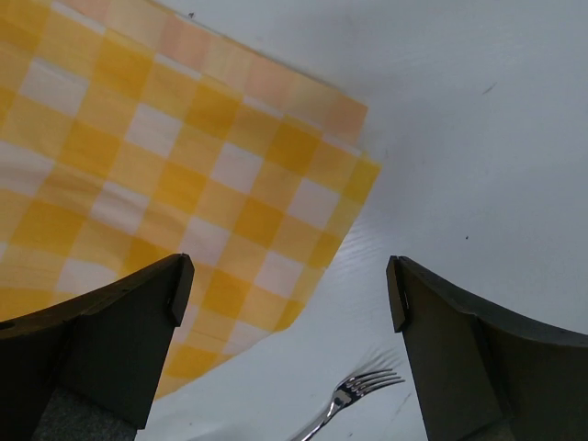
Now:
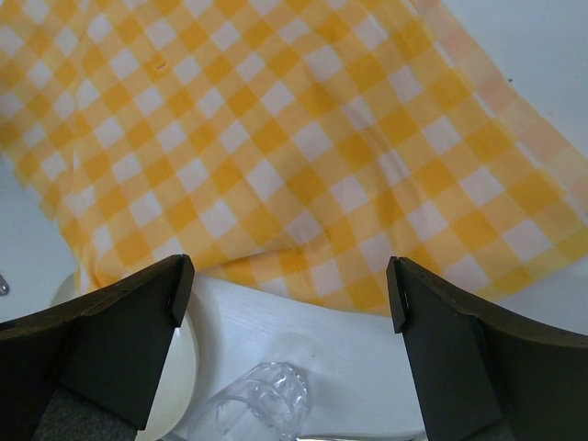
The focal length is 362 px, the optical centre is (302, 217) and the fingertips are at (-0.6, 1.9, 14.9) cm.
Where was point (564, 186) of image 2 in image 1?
[317, 125]
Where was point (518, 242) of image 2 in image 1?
[307, 208]
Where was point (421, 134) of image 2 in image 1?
[127, 143]
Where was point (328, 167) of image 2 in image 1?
[28, 273]
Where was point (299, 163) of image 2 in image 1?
out of view
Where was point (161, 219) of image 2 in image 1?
out of view
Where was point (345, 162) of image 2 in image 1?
[46, 249]
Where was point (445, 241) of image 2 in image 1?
[237, 251]
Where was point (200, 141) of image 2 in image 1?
out of view
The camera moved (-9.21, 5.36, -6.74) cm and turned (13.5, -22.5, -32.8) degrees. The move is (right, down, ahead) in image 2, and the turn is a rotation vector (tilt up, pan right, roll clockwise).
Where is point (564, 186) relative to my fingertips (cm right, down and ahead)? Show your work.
Match in image 1: (317, 125)
Lens distortion: small
Without the rotation = (317, 125) rotated by (-13.5, 22.5, 32.8) degrees = (489, 271)
Shift in y = 271 - 186 = 85 px
Pixels from centre = 271 - 217 = 54 px
Depth = (focal length · move down - pixels from centre · move ahead) / shift = (362 · 5.36 - 54 · (-6.74)) / 85 = (1940.32 - (-363.96)) / 85 = 2304.28 / 85 = 27.1 cm
Right of the camera ≈ 20.0 cm
Down from the camera ≈ -2.4 cm
From the fingertips = (right, down, depth) - fingertips = (20.0, -2.4, 27.1) - (-0.6, 1.9, 14.9) = (20.6, -4.3, 12.2) cm
Is that point where the fingertips would close? no
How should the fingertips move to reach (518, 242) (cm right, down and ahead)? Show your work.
Match in image 1: (307, 208)
Lens distortion: small
Without the rotation = (307, 208) rotated by (-13.5, 22.5, 32.8) degrees = (431, 342)
Shift in y = 342 - 242 = 100 px
Pixels from centre = 342 - 217 = 125 px
Depth = (focal length · move down - pixels from centre · move ahead) / shift = (362 · 5.36 - 125 · (-6.74)) / 100 = (1940.32 - (-842.5)) / 100 = 2782.82 / 100 = 27.8 cm
Right of the camera ≈ 16.8 cm
Down from the camera ≈ 1.9 cm
From the fingertips = (right, down, depth) - fingertips = (16.8, 1.9, 27.8) - (-0.6, 1.9, 14.9) = (17.4, 0.0, 12.9) cm
Is that point where the fingertips would close? no
